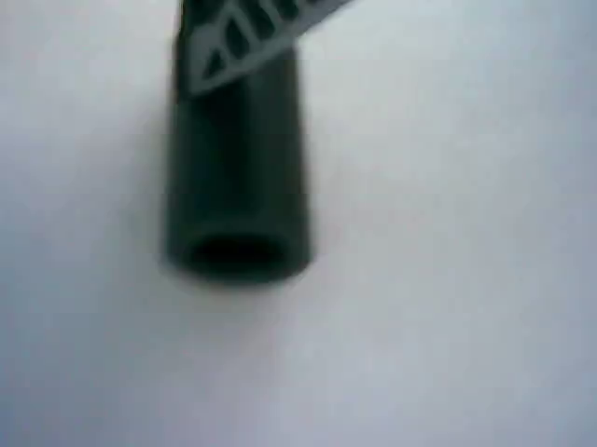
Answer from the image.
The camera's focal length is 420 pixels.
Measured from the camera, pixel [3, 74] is 5in away.
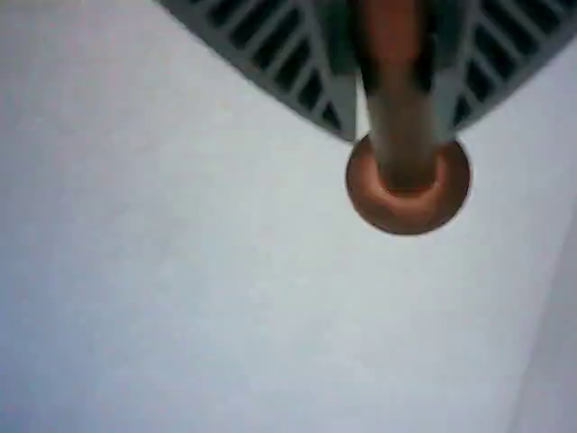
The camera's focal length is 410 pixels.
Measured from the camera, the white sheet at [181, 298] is 11in away.
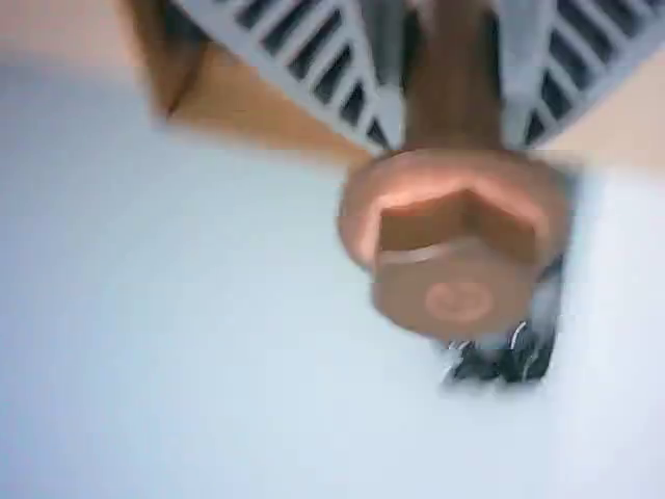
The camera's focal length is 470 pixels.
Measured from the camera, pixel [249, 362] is 15in away.
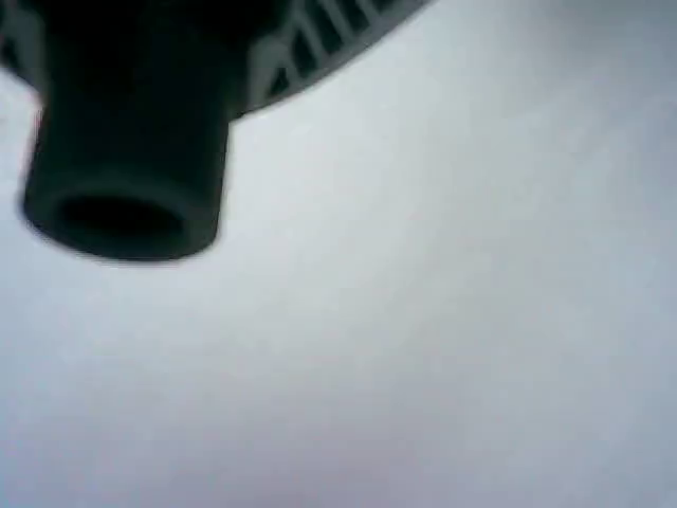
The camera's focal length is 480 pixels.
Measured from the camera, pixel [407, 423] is 11in away.
